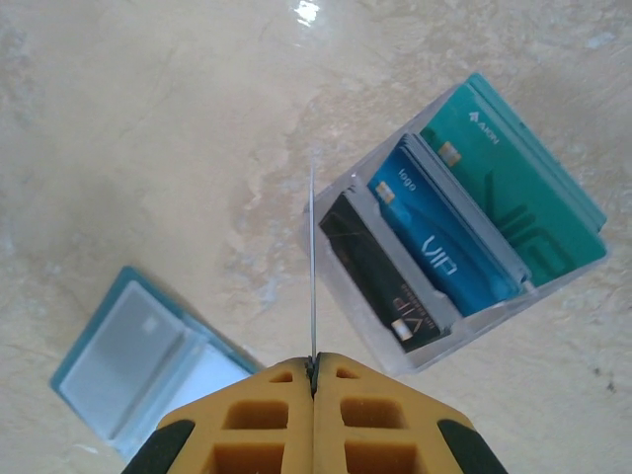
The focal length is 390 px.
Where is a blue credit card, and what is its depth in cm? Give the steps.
Pixel: (461, 252)
Edge pixels: (387, 159), (501, 302)
Size in pixels = √((501 − 387)² + (302 − 159)²) = 183 px
True size ≈ 8.6 cm
Distance = focal length × true size / size in pixels = 390 × 8.6 / 183 = 18.3 cm
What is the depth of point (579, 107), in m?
0.232
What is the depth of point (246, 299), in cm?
25.9
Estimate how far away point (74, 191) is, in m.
0.302
